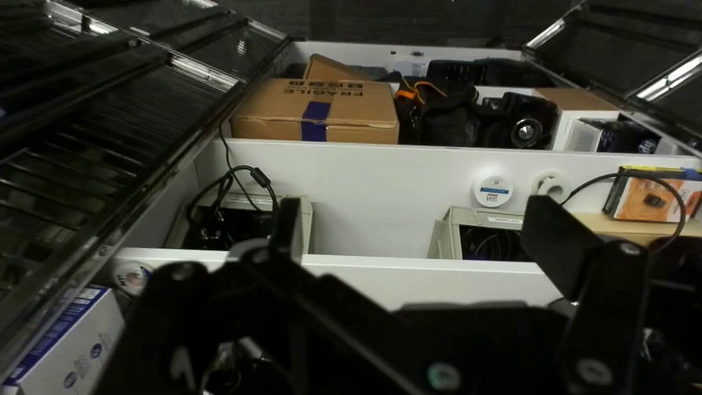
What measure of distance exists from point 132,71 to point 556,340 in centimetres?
75.5

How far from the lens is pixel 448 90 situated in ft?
3.026

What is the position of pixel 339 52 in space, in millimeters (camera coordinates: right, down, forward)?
(-42, -488, 1340)

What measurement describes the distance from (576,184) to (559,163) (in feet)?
0.173

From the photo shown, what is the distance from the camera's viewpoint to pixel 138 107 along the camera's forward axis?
0.609m

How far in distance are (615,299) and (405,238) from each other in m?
0.691

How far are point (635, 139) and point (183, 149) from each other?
825 mm

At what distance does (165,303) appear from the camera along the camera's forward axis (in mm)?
93

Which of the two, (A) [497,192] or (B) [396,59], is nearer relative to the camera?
(A) [497,192]

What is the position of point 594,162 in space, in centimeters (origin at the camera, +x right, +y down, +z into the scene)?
(41.1, -6.2, 68.2)

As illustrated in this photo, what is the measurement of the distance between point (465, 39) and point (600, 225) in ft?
3.267

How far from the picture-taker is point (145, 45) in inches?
29.94

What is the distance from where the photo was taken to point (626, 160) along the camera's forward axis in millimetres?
681

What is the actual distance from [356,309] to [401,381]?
0.019 m

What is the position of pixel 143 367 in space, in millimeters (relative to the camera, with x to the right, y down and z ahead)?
(-39, 32, 76)

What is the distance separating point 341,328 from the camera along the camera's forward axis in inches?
3.17

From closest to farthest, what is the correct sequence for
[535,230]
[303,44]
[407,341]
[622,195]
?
[407,341], [535,230], [622,195], [303,44]

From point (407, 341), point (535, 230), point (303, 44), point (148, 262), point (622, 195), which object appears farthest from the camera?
point (303, 44)

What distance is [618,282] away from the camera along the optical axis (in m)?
0.095

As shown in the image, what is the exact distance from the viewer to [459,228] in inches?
26.89

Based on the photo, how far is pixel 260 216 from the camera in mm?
703

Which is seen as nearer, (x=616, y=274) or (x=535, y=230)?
(x=616, y=274)

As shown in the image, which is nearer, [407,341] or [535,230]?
[407,341]
